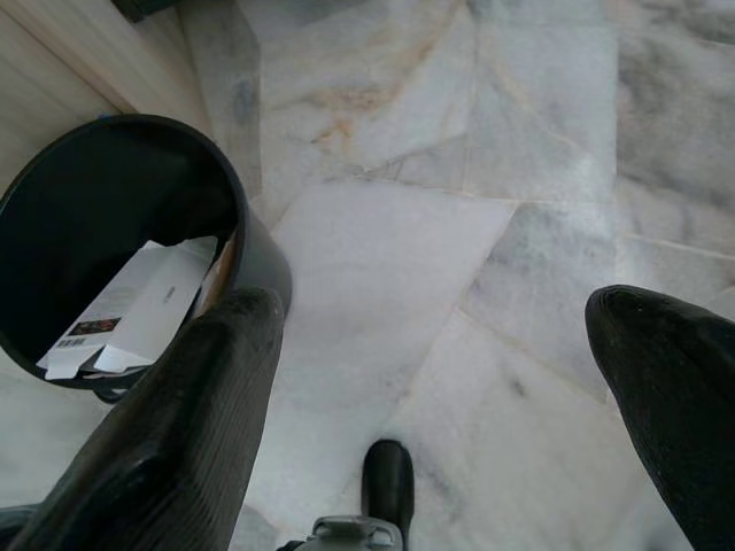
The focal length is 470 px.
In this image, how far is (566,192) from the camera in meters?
0.705

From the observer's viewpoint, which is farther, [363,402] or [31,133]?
[363,402]

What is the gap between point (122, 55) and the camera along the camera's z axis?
1.754ft

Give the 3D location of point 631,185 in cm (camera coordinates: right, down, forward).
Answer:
(39.7, -13.2, 69.8)

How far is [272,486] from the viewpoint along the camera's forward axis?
652mm

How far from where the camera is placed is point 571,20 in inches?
30.33

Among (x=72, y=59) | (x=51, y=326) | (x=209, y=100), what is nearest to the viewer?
(x=72, y=59)

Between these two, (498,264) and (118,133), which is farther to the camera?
(498,264)

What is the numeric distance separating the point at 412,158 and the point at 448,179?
0.067 metres

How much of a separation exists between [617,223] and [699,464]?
706mm

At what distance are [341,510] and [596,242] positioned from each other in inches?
20.68

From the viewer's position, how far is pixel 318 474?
649 millimetres

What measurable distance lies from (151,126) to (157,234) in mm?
220

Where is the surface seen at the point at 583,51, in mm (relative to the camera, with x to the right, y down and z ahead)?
(354, -362, 756)

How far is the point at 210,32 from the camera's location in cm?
86.3

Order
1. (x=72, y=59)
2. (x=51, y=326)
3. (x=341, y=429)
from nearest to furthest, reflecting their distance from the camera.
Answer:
(x=72, y=59)
(x=51, y=326)
(x=341, y=429)

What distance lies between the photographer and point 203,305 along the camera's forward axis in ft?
1.793

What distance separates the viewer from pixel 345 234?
73.0 centimetres

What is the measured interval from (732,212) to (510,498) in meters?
0.517

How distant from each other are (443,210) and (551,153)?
0.191m

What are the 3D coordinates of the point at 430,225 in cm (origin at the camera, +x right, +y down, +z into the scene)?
(9.7, -7.2, 71.7)

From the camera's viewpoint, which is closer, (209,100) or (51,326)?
(51,326)

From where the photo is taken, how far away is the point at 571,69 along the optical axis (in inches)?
29.54
